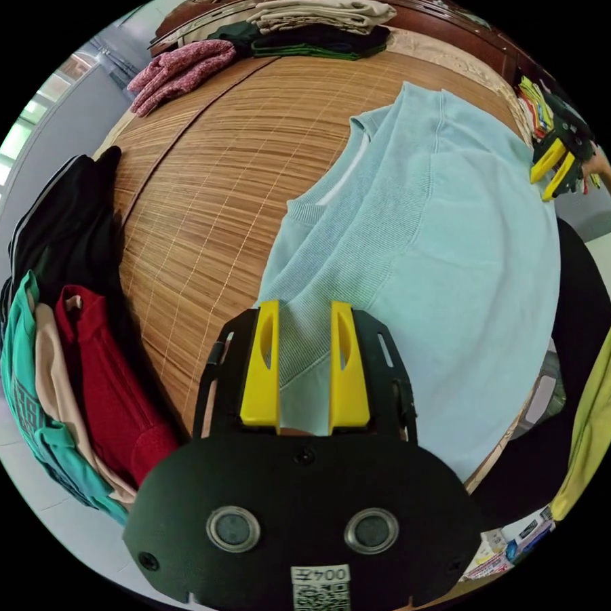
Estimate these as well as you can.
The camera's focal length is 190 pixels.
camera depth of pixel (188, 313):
22.6 centimetres
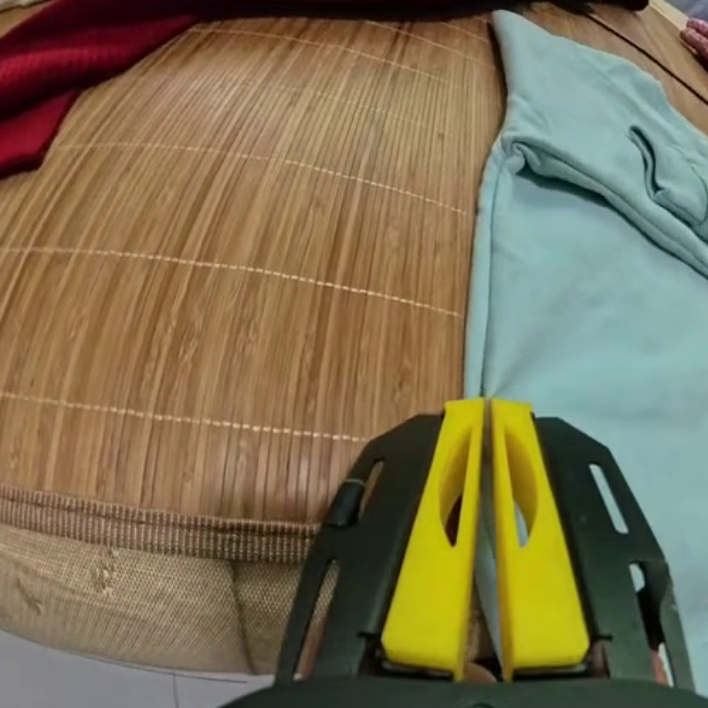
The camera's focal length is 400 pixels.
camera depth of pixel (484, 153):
25.5 centimetres
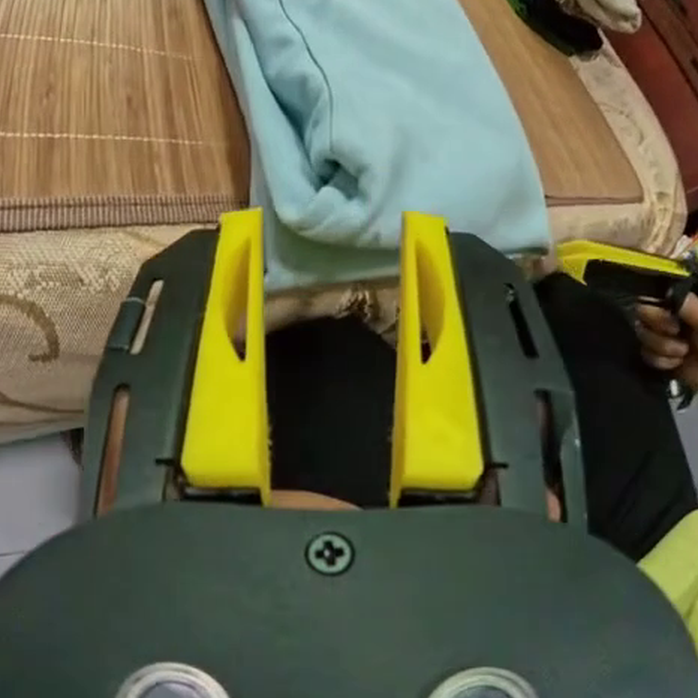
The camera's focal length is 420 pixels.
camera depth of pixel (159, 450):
7.0 centimetres
